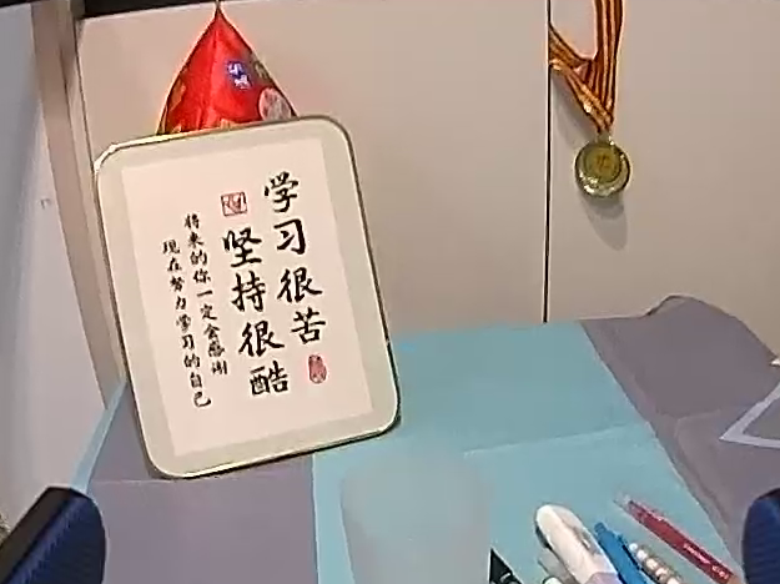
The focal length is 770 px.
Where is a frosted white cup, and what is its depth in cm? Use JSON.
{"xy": [414, 558], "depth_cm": 33.3}
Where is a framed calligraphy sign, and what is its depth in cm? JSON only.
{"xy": [250, 293], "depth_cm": 53.3}
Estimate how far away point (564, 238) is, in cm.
86.2
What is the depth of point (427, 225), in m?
0.850
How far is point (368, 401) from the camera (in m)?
0.556
